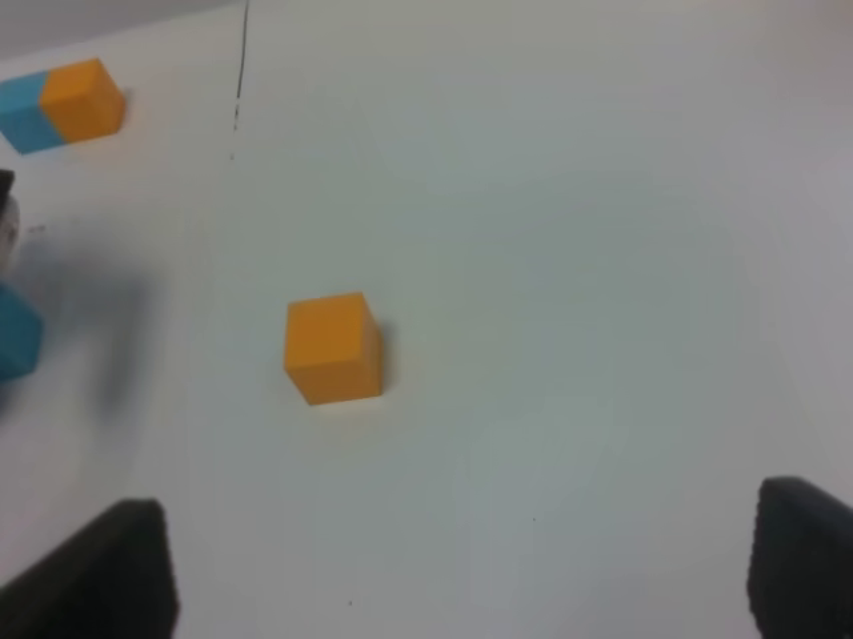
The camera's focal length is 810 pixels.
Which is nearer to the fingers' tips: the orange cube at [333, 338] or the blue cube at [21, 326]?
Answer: orange cube
